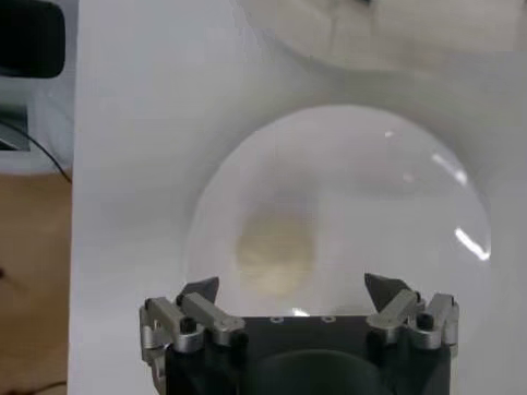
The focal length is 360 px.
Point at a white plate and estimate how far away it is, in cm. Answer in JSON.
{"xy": [342, 199], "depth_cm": 37.5}
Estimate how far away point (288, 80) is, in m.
0.371
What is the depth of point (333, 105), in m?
0.376
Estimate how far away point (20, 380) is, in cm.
103.2
